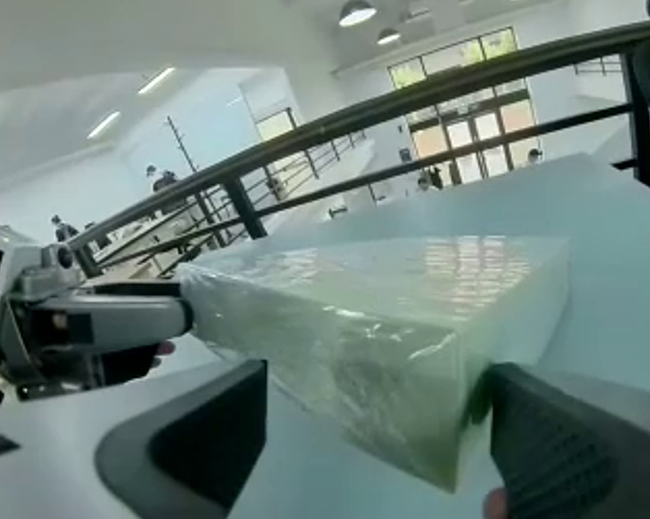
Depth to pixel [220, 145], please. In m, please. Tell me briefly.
The range from the camera to pixel [220, 145] is 5.74 metres.
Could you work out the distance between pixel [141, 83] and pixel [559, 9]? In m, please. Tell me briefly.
From pixel [141, 83] to pixel [559, 9] it is 8.82 metres.
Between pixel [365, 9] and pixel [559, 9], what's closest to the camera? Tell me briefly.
The nearer to the camera, of pixel [365, 9] and pixel [559, 9], is pixel [365, 9].
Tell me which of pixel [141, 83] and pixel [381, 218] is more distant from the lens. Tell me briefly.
Depth comparison of pixel [141, 83] and pixel [381, 218]: the farther is pixel [141, 83].
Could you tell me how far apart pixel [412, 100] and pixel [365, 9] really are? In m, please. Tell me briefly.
The distance from pixel [412, 100] to pixel [365, 9] is 3.55 metres.
